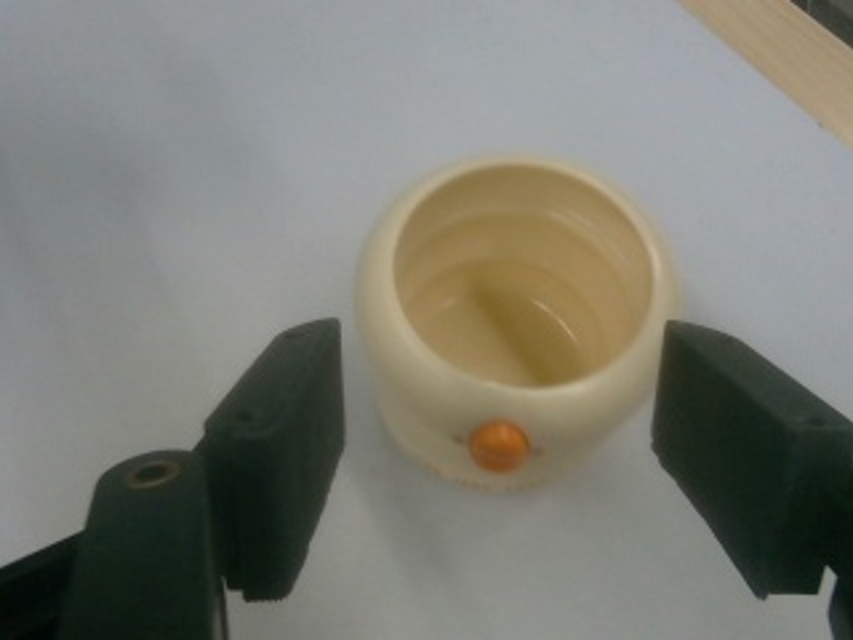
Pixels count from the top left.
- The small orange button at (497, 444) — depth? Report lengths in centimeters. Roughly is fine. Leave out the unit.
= 16
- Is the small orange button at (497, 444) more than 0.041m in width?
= No.
